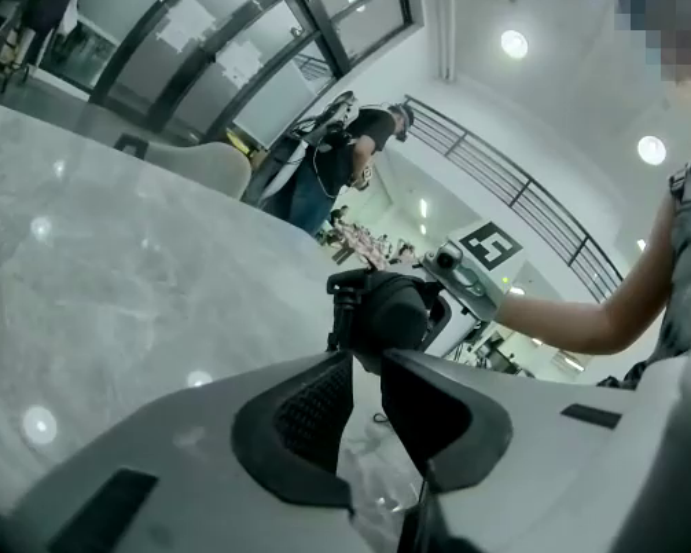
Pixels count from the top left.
Tell me how far it is between the surface at (434, 76) and the surface at (256, 124). (in feet) Leave out the unit.

13

How far is it from the surface at (382, 427) over to the surface at (429, 143) in feet? Leave out the unit.

14

Along the viewing direction, how far away is the surface at (429, 143) in feet? Leave out the unit.

10

dist the surface at (429, 73) to the surface at (220, 212) in feet? Leave out the unit.

17

Is the surface at (256, 124) nearer than 4 ft to the camera or not? (Y/N)

N.

The surface at (434, 76) is how far from the camera in feet? Leave out the unit.

10

I'd like the distance from the camera to the surface at (541, 275). (in feet) Leave out the unit.

8

